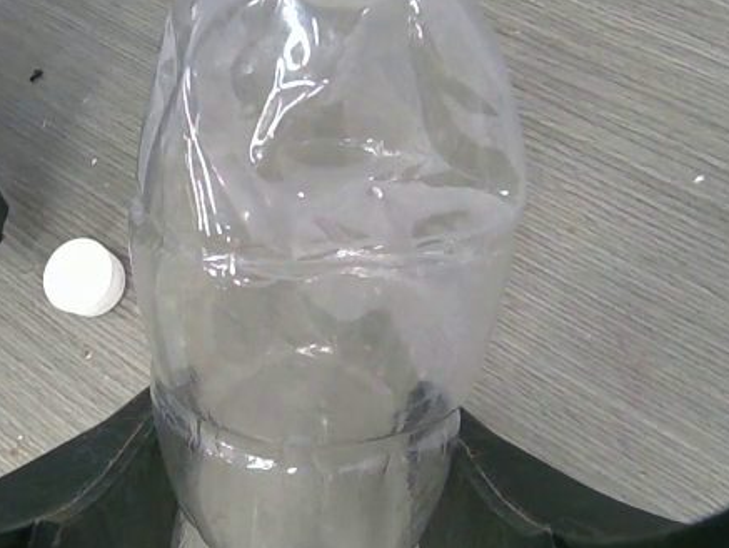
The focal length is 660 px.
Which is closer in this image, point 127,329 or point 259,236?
point 259,236

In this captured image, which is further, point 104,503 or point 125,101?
point 125,101

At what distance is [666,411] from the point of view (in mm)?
233

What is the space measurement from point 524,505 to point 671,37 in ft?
0.815

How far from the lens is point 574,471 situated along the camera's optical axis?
0.231 metres

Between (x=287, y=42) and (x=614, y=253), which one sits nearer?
(x=287, y=42)

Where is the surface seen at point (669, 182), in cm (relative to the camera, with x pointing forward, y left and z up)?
(25.5, -11.4, 3.4)

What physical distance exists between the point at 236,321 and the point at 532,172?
0.171 m

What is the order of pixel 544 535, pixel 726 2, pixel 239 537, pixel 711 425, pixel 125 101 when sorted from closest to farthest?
pixel 544 535, pixel 239 537, pixel 711 425, pixel 726 2, pixel 125 101

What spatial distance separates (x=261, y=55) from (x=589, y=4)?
179mm

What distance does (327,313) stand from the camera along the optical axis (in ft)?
0.416

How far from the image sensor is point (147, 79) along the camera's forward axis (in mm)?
296

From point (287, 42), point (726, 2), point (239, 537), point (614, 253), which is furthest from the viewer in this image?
point (726, 2)

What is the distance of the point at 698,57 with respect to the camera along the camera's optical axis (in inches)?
10.52

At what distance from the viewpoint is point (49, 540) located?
6.4 cm

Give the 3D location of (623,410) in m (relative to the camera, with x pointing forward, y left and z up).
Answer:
(0.235, -0.091, -0.048)

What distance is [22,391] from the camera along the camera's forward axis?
263 millimetres

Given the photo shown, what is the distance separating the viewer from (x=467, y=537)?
0.302ft

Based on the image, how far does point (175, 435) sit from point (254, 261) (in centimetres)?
3.7

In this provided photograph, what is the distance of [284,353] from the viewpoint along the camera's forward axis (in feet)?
0.403

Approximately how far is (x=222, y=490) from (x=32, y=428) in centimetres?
18.7

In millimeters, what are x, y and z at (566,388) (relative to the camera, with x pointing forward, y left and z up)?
(239, -72, -41)

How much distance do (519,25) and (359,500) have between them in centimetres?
22.8
